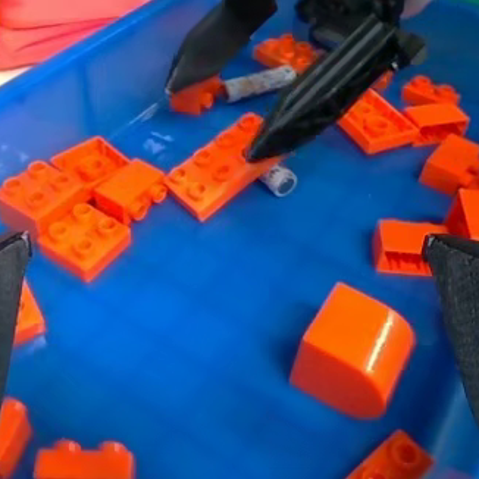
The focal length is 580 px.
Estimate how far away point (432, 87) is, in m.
0.346
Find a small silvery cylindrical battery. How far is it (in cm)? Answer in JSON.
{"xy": [249, 81], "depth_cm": 34.1}
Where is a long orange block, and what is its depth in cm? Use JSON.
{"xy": [68, 473], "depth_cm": 18.1}
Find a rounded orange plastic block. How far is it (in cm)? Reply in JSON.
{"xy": [356, 348], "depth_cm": 19.3}
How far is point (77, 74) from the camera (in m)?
0.284
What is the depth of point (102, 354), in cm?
22.8
